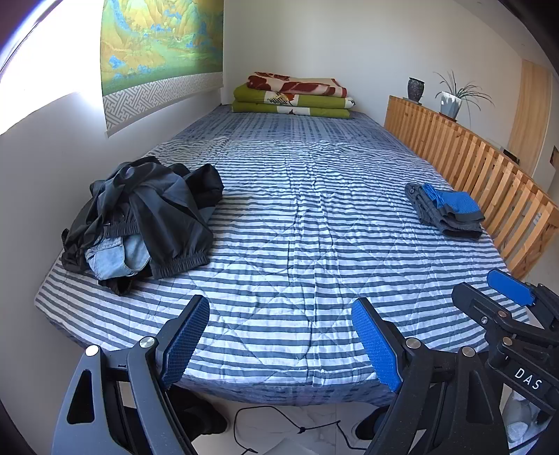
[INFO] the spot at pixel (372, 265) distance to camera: 0.40 metres
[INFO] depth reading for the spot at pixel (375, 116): 1.63 metres
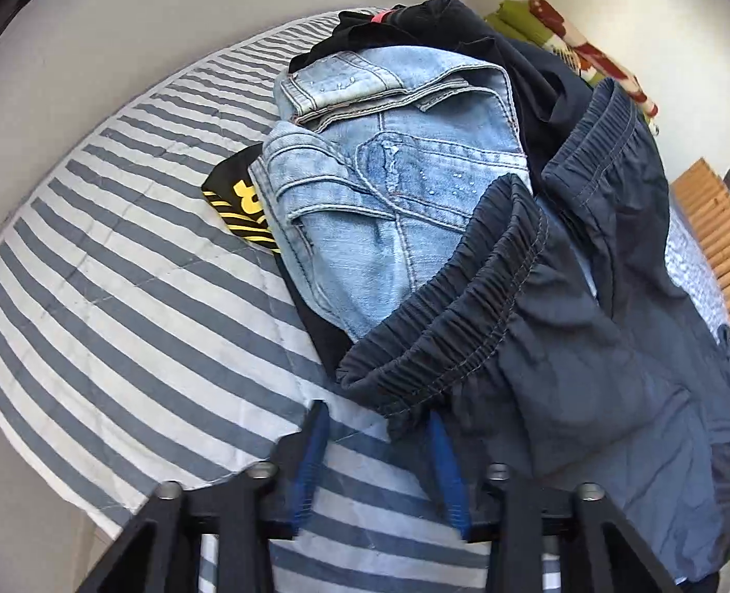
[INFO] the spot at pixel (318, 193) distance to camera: 0.11 metres
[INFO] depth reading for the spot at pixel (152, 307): 0.14 metres
